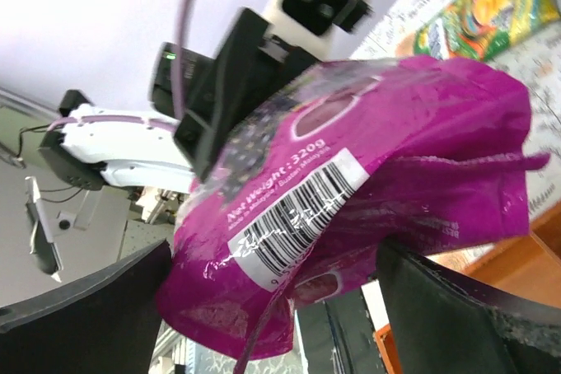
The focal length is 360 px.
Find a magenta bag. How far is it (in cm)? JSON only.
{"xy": [376, 154], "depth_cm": 9.7}
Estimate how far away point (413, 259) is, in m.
0.113
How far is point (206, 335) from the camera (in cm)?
12.1
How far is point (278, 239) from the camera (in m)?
0.102
